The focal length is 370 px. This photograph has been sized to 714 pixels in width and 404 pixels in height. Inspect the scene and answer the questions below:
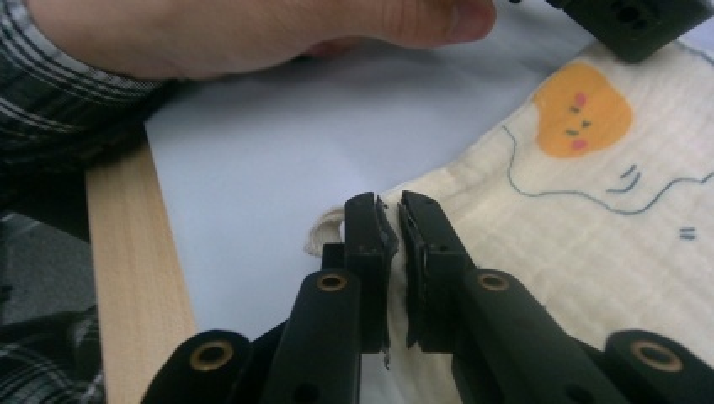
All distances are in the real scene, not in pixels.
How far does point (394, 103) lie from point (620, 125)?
0.080 m

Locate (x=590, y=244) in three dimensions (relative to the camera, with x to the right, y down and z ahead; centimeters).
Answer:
(5.6, 1.0, 8.7)

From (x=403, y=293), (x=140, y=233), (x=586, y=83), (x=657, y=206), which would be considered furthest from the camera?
(x=140, y=233)

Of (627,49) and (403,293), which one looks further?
(627,49)

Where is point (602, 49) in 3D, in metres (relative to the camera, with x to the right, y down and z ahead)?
(0.090, -0.056, 0.134)

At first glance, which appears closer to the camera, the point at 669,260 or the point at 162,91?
the point at 669,260

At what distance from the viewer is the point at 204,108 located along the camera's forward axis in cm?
17.5

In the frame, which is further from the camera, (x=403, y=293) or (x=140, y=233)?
(x=140, y=233)

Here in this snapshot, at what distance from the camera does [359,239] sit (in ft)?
0.264

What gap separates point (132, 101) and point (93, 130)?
0.083ft

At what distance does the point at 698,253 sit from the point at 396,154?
94 mm

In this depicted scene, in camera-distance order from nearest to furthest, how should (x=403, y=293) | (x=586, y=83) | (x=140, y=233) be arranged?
(x=403, y=293)
(x=586, y=83)
(x=140, y=233)

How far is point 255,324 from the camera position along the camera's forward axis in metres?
0.121

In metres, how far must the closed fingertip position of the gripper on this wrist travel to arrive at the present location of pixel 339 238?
0.015

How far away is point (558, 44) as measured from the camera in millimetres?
146

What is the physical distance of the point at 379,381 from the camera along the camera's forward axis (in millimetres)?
89

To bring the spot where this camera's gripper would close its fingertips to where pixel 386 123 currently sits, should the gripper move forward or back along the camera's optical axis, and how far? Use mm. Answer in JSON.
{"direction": "forward", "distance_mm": 34}

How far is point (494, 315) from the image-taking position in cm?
6.0

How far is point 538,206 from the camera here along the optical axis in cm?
9.5

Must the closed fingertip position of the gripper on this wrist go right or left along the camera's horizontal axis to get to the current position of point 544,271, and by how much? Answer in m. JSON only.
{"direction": "right", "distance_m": 0.036}

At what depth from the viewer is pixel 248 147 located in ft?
0.517

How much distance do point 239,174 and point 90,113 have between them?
0.253 ft

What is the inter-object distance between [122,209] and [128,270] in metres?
0.032

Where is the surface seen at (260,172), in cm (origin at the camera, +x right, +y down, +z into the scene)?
(-3.9, -1.2, 15.0)

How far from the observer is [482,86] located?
0.144 meters

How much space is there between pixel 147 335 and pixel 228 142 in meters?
0.084

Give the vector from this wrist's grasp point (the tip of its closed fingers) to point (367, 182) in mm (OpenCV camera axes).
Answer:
(-5, -13, 20)
